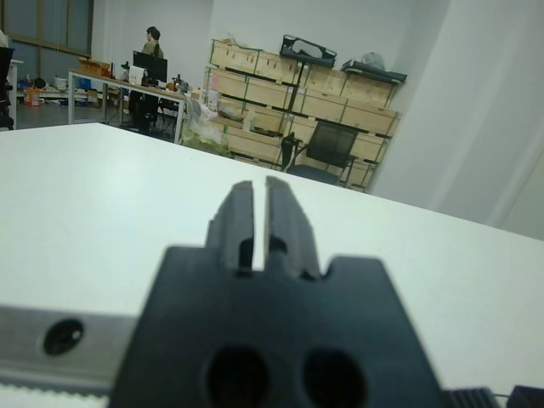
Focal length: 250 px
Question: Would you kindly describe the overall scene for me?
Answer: This is an indoor workspace seen from behind a dark gripper, with a broad white surface in front of it. Farther back, light wooden boxes are stacked near a pale wall beside a black chair. On the left, a person is near a cluttered desk with a monitor.

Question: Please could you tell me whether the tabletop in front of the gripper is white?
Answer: Yes, the tabletop in front of the gripper is white.

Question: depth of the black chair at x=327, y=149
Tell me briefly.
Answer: The black chair at x=327, y=149 sits about 2.52 metres away.

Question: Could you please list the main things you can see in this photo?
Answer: I can see a gripper, a white tabletop, wooden boxes, black chairs, a desk with a monitor, and a person in the background.

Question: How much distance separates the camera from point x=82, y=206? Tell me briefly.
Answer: 0.29 metres.

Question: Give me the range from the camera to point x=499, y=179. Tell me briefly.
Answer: About 2.42 metres from the camera.

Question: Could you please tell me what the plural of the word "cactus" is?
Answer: The plural of "cactus" is "cacti", though "cactuses" is also accepted.

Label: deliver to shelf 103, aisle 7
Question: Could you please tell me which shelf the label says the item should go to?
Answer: Shelf 103

